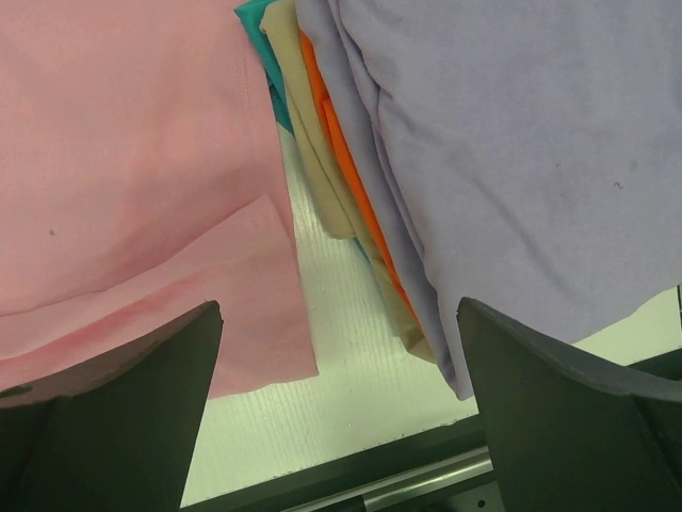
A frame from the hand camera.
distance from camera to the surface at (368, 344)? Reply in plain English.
The surface at (368, 344) sits about 293 millimeters away.

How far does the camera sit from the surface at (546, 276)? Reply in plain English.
Around 210 millimeters.

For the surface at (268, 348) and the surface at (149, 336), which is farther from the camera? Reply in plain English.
The surface at (268, 348) is the more distant one.

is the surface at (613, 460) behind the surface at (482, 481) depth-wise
nope

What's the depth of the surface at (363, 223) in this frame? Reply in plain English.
It's about 251 millimeters away.

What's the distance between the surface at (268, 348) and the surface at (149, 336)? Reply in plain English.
Just about 167 millimeters.

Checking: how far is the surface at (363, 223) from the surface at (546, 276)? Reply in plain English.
I'd say 104 millimeters.

